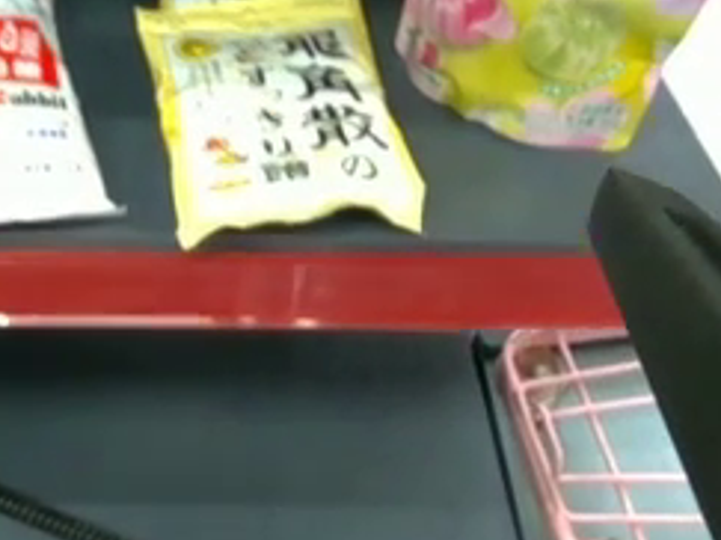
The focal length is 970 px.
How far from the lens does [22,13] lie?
475 millimetres

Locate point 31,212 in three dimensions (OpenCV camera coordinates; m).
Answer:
(-0.152, -0.026, 0.436)

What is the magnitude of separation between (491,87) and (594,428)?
1.511 feet

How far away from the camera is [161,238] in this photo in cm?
45.9

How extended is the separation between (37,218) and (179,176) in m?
0.074

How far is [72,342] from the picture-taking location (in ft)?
2.808

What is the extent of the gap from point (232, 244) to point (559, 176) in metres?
0.183

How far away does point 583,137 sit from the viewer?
0.555 meters

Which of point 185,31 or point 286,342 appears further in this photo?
point 286,342

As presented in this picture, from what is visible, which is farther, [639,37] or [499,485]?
[499,485]

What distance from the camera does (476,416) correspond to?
2.856 ft

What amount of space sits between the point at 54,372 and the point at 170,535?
181 millimetres

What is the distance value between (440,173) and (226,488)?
0.375 meters

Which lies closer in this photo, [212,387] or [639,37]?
[639,37]

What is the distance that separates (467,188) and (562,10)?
9.7 centimetres

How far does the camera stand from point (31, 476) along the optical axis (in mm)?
759

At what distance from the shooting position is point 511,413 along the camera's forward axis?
0.870m

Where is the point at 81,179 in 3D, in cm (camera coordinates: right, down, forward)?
(-13.3, -4.3, 45.4)

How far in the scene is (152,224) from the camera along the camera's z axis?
0.464m

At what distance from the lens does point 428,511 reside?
2.653 feet

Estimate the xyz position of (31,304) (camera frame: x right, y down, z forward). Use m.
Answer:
(-0.157, 0.017, 0.450)
